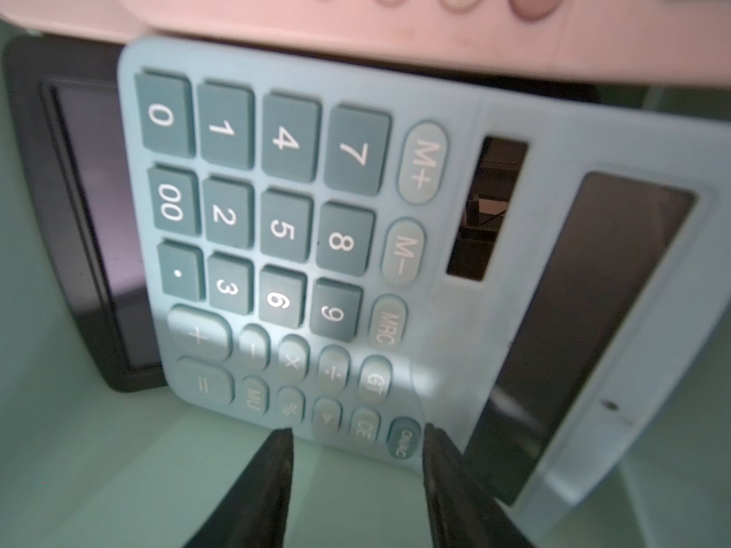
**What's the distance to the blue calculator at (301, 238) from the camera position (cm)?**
around 8.4 cm

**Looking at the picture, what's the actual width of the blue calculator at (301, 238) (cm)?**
around 14.4 cm

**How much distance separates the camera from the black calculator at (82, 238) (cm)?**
around 10.2 cm

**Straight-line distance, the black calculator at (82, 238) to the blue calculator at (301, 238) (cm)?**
around 7.9 cm

